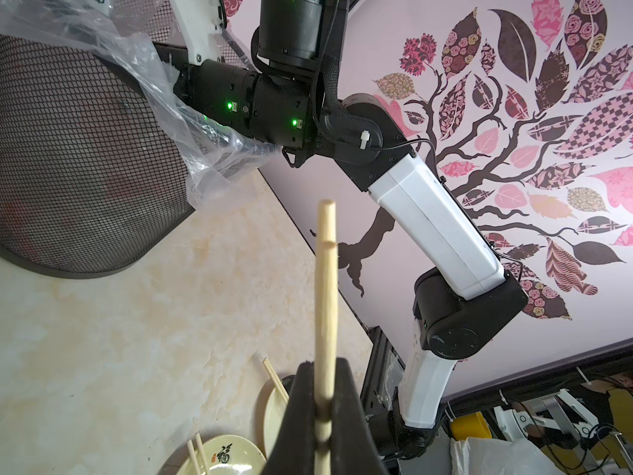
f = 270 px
point [560, 139]/point [445, 215] closer to camera = point [445, 215]
point [361, 302] distance from viewpoint = 85cm
deeper object, point [561, 430] vs point [126, 162] = point [561, 430]
lens-to-point [254, 352] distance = 46cm
